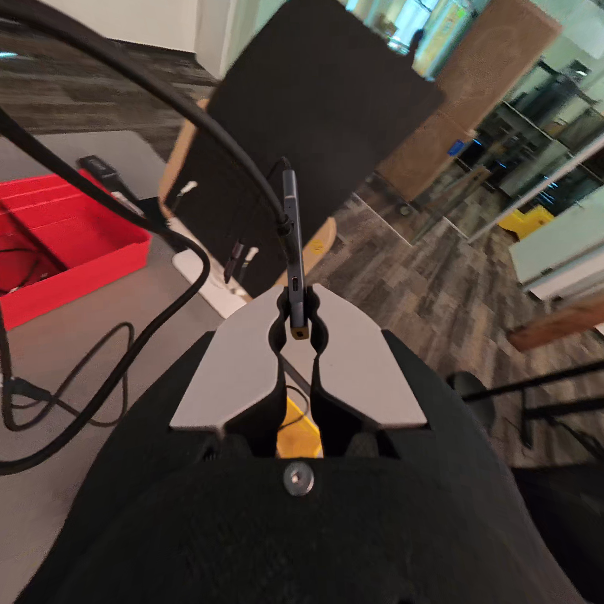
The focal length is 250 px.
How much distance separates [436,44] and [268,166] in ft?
22.508

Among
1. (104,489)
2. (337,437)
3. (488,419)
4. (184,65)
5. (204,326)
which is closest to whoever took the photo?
(104,489)

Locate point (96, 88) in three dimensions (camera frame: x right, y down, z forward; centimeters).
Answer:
(-154.6, -160.8, 190.9)

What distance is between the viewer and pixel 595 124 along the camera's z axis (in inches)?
151.07

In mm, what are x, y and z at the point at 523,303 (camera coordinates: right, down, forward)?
(2753, 14, 3143)

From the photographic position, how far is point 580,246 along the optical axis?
2.980 m

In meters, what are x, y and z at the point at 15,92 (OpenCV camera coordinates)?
(-1.786, -1.309, 1.582)

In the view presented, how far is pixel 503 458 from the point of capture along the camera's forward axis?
1691 millimetres

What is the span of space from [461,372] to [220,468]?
2.205m

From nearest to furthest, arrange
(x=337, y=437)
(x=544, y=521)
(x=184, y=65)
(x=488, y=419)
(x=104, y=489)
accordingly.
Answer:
1. (x=104, y=489)
2. (x=337, y=437)
3. (x=544, y=521)
4. (x=488, y=419)
5. (x=184, y=65)

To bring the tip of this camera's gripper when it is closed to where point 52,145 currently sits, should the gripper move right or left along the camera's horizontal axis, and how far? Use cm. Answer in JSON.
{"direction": "left", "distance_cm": 62.9}

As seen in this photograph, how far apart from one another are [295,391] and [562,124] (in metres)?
6.384

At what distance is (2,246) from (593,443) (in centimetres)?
353.3

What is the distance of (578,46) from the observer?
12.616 ft

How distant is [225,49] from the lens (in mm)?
2610

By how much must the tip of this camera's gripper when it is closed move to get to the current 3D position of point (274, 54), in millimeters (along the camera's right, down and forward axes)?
(-42, -376, 247)

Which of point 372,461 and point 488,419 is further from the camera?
point 488,419

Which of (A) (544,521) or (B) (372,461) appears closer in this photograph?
(B) (372,461)

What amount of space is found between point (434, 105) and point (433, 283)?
2.398m

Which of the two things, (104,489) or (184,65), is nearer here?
(104,489)

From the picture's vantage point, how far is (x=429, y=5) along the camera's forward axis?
4.570 m

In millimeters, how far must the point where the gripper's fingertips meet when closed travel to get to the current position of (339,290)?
1757

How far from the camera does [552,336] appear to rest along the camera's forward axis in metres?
2.257

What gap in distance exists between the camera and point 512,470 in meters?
0.920

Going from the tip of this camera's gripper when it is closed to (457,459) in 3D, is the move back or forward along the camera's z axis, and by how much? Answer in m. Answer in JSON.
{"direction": "back", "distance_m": 0.088}

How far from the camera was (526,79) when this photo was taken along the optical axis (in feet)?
14.628

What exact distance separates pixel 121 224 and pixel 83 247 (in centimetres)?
9.5
